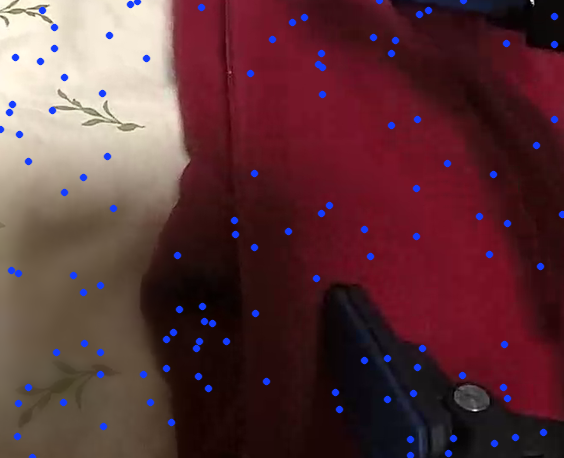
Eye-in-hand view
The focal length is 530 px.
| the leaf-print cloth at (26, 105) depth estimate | 5.1 in |
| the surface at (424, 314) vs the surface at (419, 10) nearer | the surface at (424, 314) |
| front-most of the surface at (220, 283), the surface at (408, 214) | the surface at (220, 283) |
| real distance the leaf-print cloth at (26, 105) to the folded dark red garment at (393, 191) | 4.2 in |
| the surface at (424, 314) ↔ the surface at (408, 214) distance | 1.1 in |
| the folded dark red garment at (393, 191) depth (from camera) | 5.8 in |
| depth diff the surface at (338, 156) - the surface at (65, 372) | 1.2 in |
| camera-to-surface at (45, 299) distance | 4.6 in |
